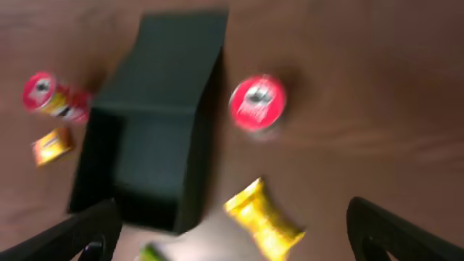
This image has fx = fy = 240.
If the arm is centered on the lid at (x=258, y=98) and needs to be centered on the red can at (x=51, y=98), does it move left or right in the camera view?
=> left
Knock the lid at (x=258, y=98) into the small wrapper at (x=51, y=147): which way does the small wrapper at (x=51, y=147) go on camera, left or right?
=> left
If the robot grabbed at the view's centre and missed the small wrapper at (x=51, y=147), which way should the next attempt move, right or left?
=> left
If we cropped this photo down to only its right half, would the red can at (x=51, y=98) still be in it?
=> no
